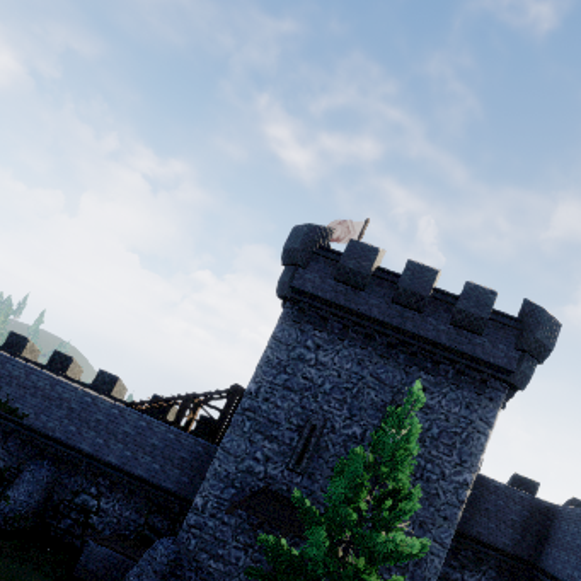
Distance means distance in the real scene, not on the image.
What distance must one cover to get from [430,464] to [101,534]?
15.6 meters

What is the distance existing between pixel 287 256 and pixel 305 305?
2379 millimetres

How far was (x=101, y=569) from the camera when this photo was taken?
22340 mm

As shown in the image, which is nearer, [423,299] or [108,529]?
[423,299]

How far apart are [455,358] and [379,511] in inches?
389

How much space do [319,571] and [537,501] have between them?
544 inches

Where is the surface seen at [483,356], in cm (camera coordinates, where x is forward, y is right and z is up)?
(2051, 764, -262)

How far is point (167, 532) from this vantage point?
2464cm

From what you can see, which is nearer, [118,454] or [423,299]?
[423,299]

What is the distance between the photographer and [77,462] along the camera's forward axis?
86.2ft

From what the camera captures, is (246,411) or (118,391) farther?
(118,391)

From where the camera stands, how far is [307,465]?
2088 cm

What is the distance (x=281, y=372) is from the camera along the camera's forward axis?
22450 millimetres

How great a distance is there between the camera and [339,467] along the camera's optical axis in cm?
1381

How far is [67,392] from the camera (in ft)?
90.0

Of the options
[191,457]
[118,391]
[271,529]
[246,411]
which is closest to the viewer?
[271,529]

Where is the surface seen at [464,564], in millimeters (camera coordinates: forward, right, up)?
(20926, 7324, -11573)

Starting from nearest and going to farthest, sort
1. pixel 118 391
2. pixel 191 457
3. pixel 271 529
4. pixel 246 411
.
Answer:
pixel 271 529 → pixel 246 411 → pixel 191 457 → pixel 118 391

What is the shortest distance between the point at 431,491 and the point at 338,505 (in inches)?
361

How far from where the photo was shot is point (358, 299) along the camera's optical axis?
2237 cm

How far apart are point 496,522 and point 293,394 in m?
10.1

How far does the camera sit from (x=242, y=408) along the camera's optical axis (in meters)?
22.3

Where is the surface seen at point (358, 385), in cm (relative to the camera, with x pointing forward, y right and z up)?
(2160, 283, -390)
